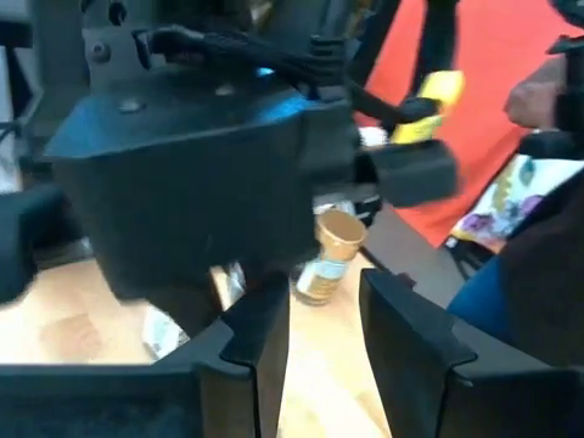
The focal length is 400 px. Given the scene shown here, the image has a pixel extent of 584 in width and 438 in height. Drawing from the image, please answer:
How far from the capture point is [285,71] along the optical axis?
9.4 cm

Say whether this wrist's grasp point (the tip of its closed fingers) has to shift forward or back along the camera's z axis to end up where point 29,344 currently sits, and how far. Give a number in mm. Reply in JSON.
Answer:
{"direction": "forward", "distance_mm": 233}

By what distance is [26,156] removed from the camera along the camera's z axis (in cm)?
32.5

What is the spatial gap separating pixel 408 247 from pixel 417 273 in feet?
0.575

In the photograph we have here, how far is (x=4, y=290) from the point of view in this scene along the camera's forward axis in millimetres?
113

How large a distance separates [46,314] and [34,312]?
0.011 m

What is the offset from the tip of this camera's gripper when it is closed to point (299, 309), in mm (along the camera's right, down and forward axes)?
(0, 89, 365)

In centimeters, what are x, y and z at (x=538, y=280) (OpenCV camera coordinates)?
(41.1, 10.3, 65.5)

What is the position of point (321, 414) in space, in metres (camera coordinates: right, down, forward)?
(0.029, 0.190, 0.381)

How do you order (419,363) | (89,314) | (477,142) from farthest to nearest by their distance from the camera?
(477,142) > (89,314) > (419,363)

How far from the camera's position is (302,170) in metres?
0.078

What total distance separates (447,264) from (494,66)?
906 millimetres

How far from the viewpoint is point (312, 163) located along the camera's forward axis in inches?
3.11

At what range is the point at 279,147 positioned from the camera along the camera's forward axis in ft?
0.240

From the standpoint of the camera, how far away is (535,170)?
1.650 m

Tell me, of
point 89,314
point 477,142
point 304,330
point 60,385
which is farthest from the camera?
point 477,142

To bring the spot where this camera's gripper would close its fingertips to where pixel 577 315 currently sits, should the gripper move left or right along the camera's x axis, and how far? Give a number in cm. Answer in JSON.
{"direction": "right", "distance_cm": 42.2}

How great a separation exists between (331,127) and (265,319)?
3.9 centimetres

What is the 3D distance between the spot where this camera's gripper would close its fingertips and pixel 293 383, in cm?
32.3

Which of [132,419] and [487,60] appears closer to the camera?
[132,419]

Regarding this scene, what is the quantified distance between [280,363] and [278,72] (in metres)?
0.067

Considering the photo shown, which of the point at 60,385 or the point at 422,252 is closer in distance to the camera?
the point at 60,385

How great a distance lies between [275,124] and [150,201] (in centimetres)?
2.7

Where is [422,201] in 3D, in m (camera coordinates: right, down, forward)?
(0.046, -0.006, 0.138)

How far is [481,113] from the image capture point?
173.8cm

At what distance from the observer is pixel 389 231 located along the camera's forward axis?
198.4 cm

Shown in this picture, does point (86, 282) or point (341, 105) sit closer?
point (341, 105)
